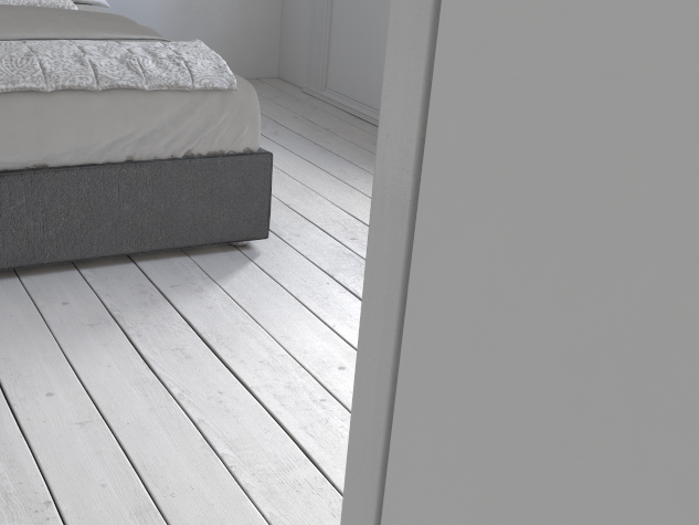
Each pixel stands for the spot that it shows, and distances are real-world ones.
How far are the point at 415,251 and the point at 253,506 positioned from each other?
4.65 feet

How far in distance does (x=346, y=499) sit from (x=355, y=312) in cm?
209

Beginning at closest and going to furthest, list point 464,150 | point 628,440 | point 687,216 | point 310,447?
point 687,216 < point 628,440 < point 464,150 < point 310,447

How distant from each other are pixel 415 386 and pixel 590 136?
0.62 feet

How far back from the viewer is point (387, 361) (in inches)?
22.9

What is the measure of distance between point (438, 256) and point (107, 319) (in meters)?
2.17

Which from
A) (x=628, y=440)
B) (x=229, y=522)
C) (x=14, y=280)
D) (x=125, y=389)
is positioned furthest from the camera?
(x=14, y=280)

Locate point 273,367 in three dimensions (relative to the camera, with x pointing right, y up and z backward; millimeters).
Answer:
(-186, -256, -2379)

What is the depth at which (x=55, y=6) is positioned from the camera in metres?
3.91

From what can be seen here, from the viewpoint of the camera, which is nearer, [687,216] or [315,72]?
[687,216]

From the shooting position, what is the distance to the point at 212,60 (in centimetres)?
293

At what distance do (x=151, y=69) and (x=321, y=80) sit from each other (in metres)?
2.56

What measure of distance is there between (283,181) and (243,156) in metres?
0.86

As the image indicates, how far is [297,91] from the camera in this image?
544 cm

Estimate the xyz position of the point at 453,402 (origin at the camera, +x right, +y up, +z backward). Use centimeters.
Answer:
(5, -7, -51)

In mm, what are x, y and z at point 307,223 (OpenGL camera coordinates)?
(-146, 133, -3390)

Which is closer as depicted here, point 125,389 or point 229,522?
point 229,522

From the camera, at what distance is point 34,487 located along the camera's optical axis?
1834 mm

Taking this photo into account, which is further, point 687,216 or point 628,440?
point 628,440

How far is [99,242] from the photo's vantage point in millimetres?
2835

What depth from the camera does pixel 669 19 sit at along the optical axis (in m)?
0.36

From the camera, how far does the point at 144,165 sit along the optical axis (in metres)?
2.82

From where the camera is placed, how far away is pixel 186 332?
253cm
